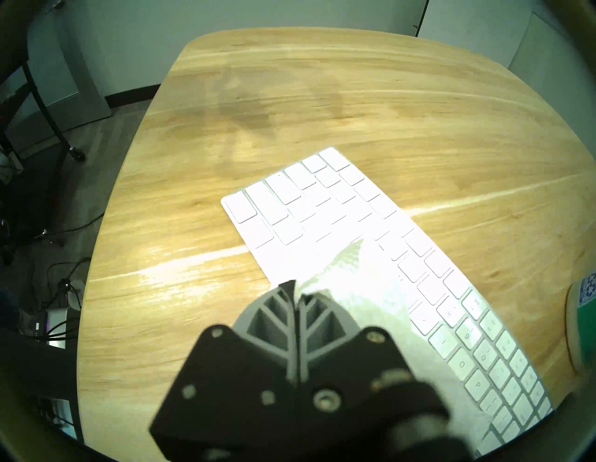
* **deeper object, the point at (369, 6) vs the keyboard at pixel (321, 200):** the point at (369, 6)
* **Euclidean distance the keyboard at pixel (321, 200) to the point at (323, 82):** 21.1 centimeters
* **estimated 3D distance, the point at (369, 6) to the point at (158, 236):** 196.8 centimeters
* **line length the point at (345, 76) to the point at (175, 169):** 26.9 centimeters
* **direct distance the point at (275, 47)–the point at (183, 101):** 20.9 centimeters
